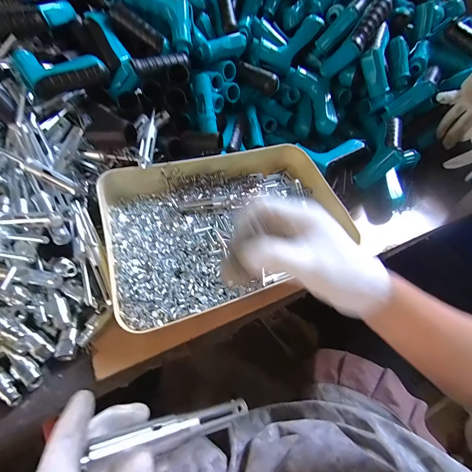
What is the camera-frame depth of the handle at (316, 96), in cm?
48.6
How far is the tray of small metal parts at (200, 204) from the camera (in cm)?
37.6
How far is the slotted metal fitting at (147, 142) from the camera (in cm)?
39.0
